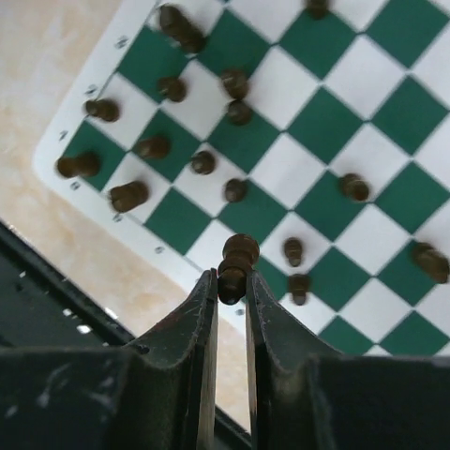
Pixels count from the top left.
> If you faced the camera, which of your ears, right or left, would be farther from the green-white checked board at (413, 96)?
right
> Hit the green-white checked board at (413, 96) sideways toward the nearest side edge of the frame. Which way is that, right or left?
right
